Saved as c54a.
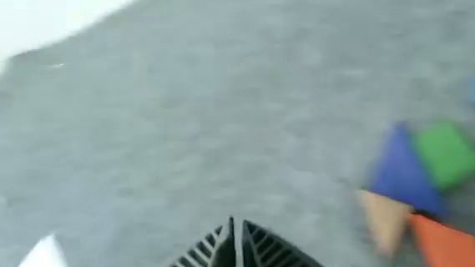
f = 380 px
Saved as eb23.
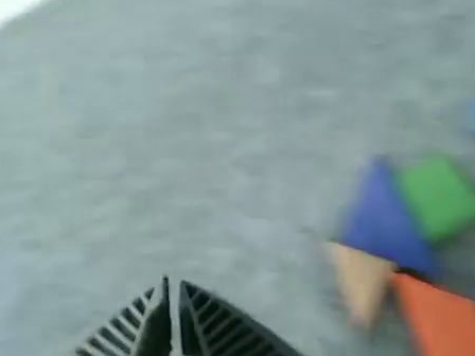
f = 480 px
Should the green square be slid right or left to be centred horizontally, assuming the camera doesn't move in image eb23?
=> left
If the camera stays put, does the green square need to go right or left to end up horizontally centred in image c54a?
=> left
